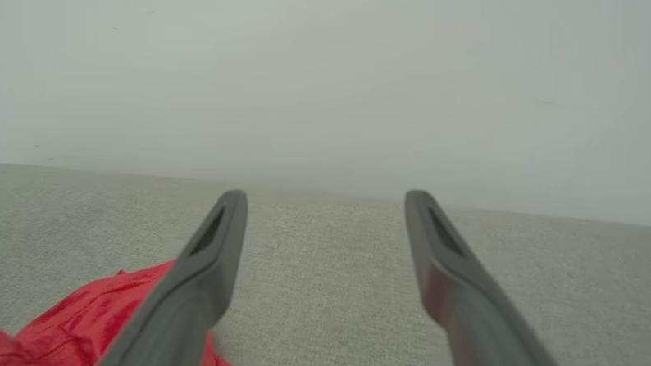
Prompt: Which has the lower depth value, the spot at pixel <341, 242> or the spot at pixel <402, 57>?
Response: the spot at pixel <341, 242>

Prompt: Which has the lower depth value, the spot at pixel <520, 184> or the spot at pixel <302, 259>?
Response: the spot at pixel <302, 259>

Prompt: Which has the lower depth value, the spot at pixel <385, 280> or the spot at pixel <291, 177>?
Response: the spot at pixel <385, 280>

Prompt: From where this photo was taken, how far away is the spot at pixel <34, 295>? (Unit: cm)
Response: 31.4 centimetres or so.

Prompt: What is the distance between the spot at pixel <302, 259> and the spot at pixel <520, 184>, measured point to point? (Unit: cm)
Response: About 40.1 centimetres.

Prompt: Based on this photo, what's the distance between the spot at pixel <291, 177> and the spot at pixel <34, 295>? (Unit: cm)
Response: Around 41.6 centimetres, point to point.

Prompt: Please determine how far apart the spot at pixel <341, 242> and the spot at pixel <402, 57> are. (Unit: cm)
Response: Just about 30.3 centimetres.

